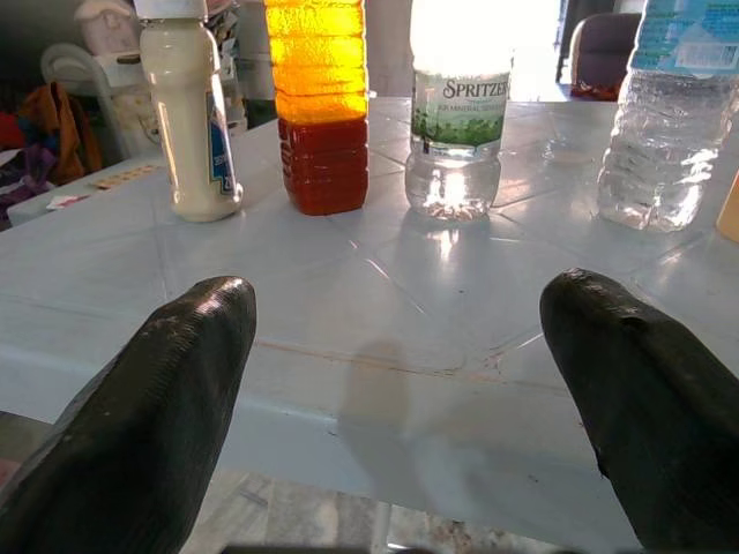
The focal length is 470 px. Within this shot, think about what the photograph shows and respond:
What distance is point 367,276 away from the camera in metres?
0.25

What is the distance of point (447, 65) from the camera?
0.882 ft

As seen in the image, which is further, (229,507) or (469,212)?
(229,507)

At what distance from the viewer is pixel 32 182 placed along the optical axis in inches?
49.26

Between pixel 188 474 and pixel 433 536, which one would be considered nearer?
pixel 188 474

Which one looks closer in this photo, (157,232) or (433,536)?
(157,232)

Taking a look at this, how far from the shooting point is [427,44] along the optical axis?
10.59 inches

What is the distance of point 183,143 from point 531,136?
1.342 ft

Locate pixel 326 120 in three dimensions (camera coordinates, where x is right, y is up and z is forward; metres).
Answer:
(-0.029, 0.099, 0.294)

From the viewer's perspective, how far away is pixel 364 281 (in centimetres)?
24.4

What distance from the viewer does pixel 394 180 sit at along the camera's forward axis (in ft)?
1.29

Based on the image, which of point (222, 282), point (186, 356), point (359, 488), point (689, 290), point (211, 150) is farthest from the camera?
point (211, 150)

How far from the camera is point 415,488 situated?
0.508 ft

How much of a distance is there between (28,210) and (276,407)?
1.17 m

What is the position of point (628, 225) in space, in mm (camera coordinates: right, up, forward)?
(169, 34, 306)

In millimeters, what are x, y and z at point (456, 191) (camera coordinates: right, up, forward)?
(55, 56, 304)

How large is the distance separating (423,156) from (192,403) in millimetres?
261

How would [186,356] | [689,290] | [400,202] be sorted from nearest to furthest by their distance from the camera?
[186,356] → [689,290] → [400,202]

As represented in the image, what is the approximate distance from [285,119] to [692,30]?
23.0 cm

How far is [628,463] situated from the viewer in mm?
71

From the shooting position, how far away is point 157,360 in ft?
0.21

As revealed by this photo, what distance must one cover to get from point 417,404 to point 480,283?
9.5 centimetres

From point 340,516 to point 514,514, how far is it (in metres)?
0.85
